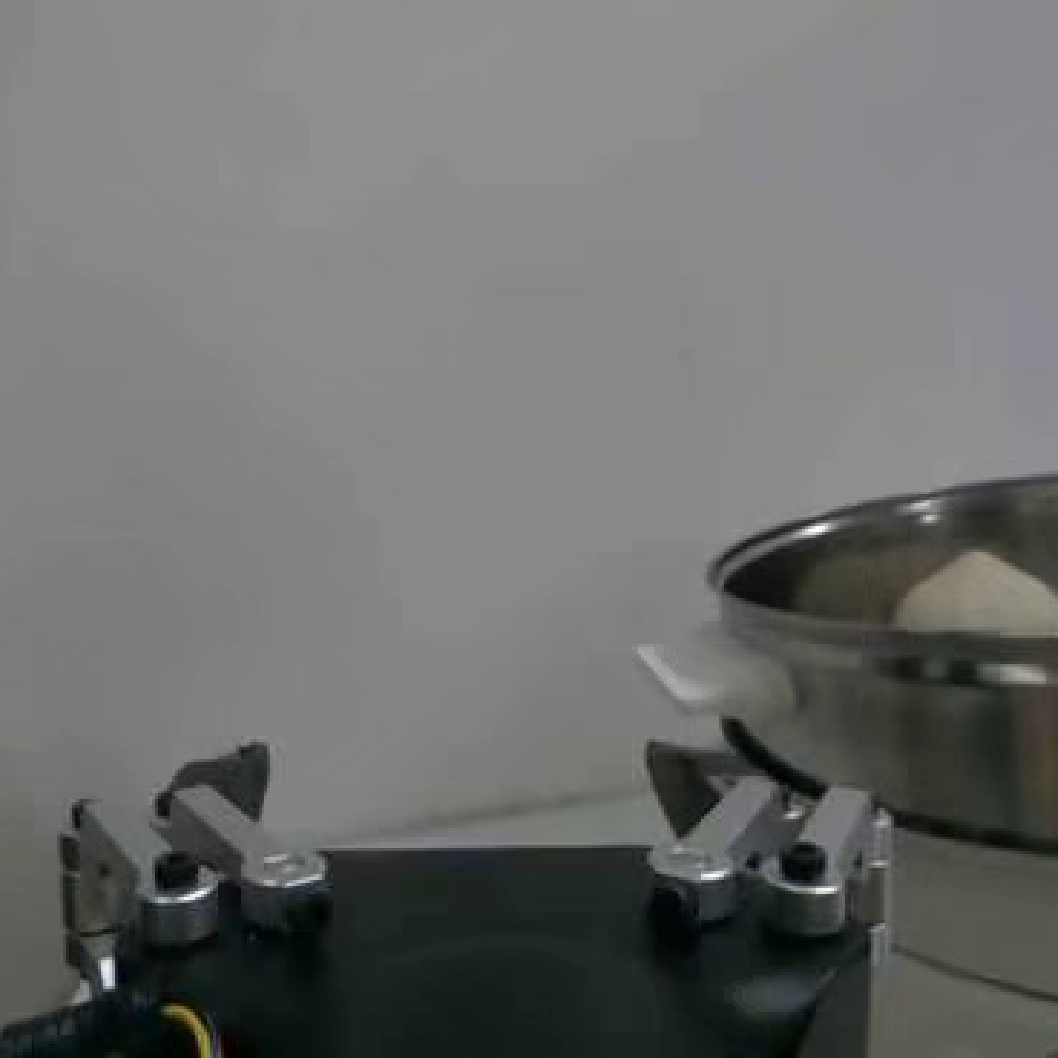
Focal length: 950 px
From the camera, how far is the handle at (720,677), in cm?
Roughly 37.8 cm from the viewpoint.

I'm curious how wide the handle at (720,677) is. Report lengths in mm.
Maybe 42 mm.

